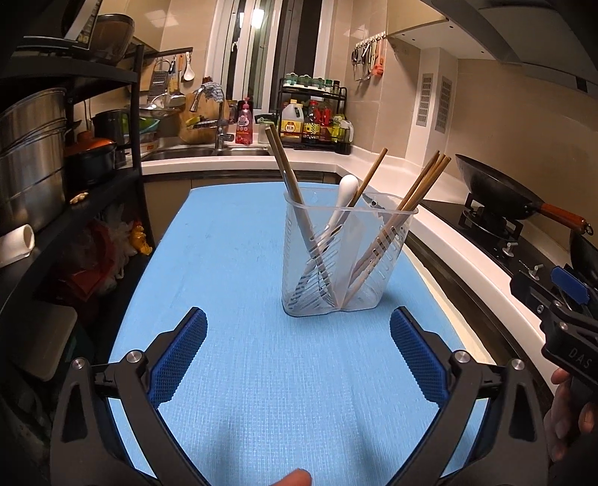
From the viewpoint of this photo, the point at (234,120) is 1.173 meters away.
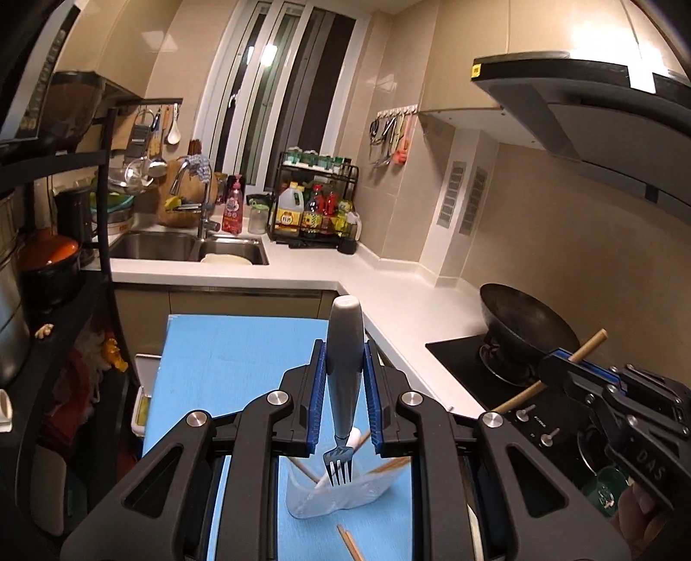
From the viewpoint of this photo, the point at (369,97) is 1.205 meters away.
